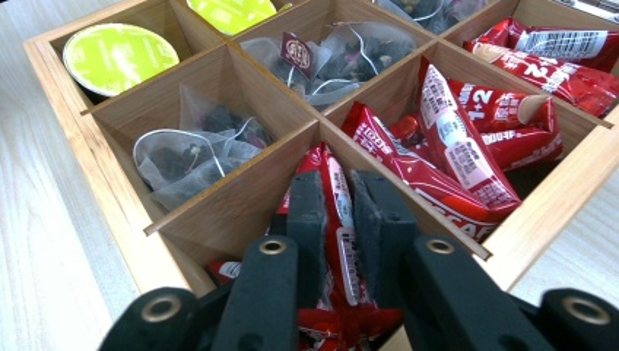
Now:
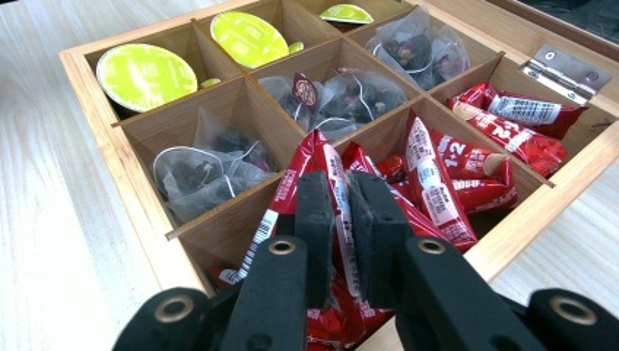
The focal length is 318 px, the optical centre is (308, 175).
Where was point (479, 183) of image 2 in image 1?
[514, 134]
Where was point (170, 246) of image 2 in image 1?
[149, 242]
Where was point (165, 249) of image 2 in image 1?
[145, 246]
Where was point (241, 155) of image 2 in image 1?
[234, 134]
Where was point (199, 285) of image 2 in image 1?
[185, 285]
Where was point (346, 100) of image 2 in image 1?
[346, 58]
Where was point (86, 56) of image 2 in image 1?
[52, 42]
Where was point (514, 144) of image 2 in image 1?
[554, 82]
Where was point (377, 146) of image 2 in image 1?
[386, 107]
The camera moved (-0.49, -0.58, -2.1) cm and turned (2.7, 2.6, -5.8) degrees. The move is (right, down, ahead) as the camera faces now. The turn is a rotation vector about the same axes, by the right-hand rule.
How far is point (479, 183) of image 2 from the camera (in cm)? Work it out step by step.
Same point in image 1: (514, 134)
Lens distortion: small
Corrected for the turn = (514, 134) rotated by (-2.7, -2.6, 5.8) degrees = (496, 170)
Disparity in x = 496 - 479 = 17 px
Pixels from centre = 496 - 308 = 188 px
Depth = (focal length · move right - pixels from centre · move ahead) / disparity = (318 · (-0.49) - 188 · (-2.1)) / 17 = (-155.82 - (-394.8)) / 17 = 238.98 / 17 = 14.1 cm
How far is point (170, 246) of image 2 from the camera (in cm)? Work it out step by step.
Same point in image 1: (149, 242)
Lens distortion: small
Corrected for the turn = (149, 242) rotated by (-2.7, -2.6, 5.8) degrees = (122, 242)
Disparity in x = 122 - 170 = -48 px
Pixels from centre = 122 - 308 = -186 px
Depth = (focal length · move right - pixels from centre · move ahead) / disparity = (318 · (-0.49) - (-186) · (-2.1)) / (-48) = (-155.82 - 390.6) / (-48) = -546.42 / (-48) = 11.4 cm
